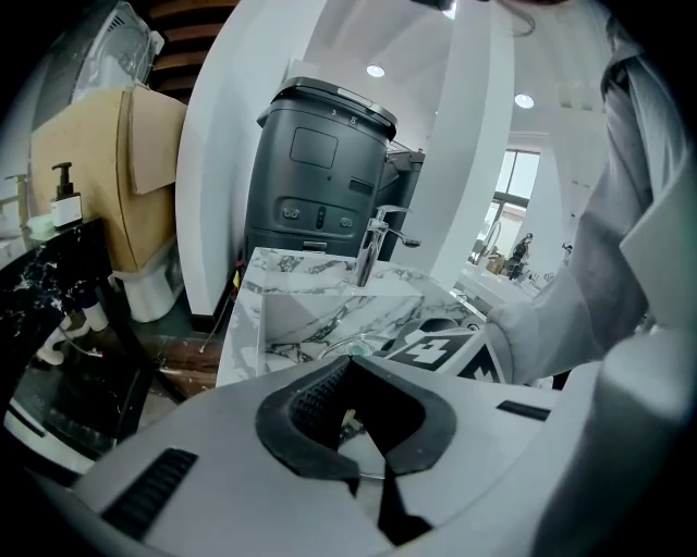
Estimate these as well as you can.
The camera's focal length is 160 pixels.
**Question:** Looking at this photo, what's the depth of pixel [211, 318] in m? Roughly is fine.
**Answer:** 0.57 m

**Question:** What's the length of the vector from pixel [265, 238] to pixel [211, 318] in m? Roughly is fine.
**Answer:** 0.41 m

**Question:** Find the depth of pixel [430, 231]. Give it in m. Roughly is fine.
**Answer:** 0.56 m

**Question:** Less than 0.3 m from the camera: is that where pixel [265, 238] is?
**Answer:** No

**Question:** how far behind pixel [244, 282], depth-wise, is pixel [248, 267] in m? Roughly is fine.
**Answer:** 0.04 m

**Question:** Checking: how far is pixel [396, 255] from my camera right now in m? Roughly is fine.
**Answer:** 0.73 m

